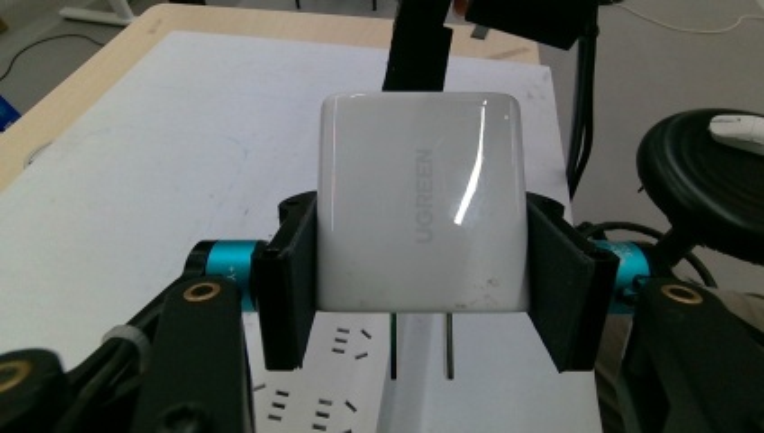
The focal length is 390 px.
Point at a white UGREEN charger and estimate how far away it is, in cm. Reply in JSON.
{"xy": [422, 228], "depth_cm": 9.1}
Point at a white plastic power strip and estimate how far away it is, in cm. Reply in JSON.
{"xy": [321, 397], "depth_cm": 21.8}
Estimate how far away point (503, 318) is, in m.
0.276
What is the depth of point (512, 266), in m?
0.089
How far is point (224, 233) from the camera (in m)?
0.322
